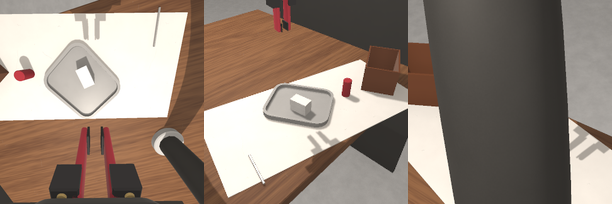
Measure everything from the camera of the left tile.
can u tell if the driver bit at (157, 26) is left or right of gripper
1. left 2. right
2.
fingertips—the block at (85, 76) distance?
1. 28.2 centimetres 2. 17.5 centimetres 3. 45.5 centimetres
2.
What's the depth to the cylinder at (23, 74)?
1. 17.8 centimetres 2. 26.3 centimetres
2.
